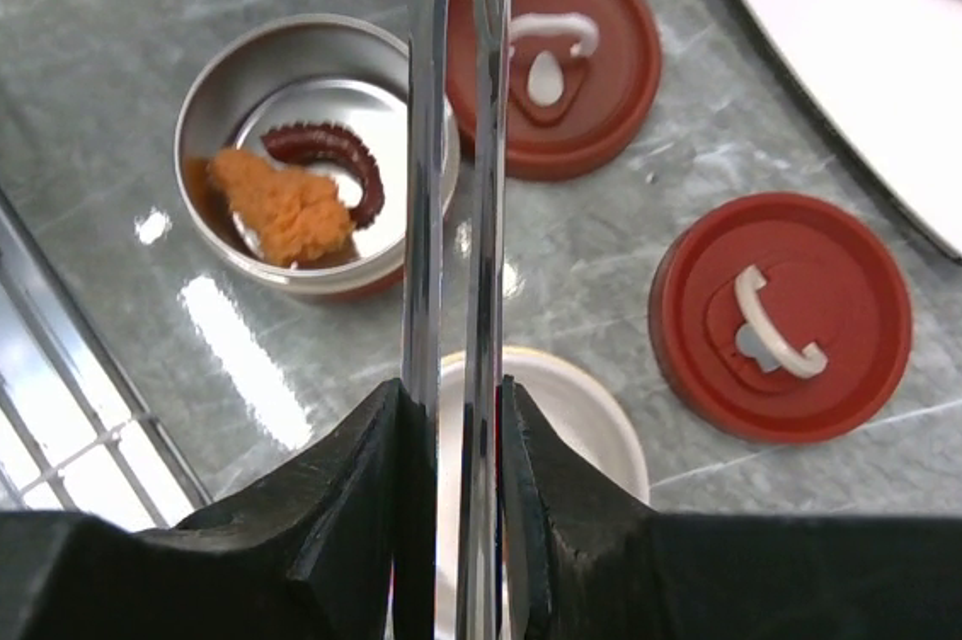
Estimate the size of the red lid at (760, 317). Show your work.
Actual size: about 11.7 cm
Edge pixels: (649, 317), (910, 317)
Apparent size = 910 - 649 = 261 px
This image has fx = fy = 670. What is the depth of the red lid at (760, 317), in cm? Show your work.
Distance from the camera = focal length * actual size / apparent size = 670 * 11.7 / 261 = 30.0 cm
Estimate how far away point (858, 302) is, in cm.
30.6
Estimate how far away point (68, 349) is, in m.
0.307
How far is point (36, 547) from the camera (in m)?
0.033
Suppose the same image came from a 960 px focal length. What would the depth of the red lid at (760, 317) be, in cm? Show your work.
Distance from the camera = focal length * actual size / apparent size = 960 * 11.7 / 261 = 43.0 cm
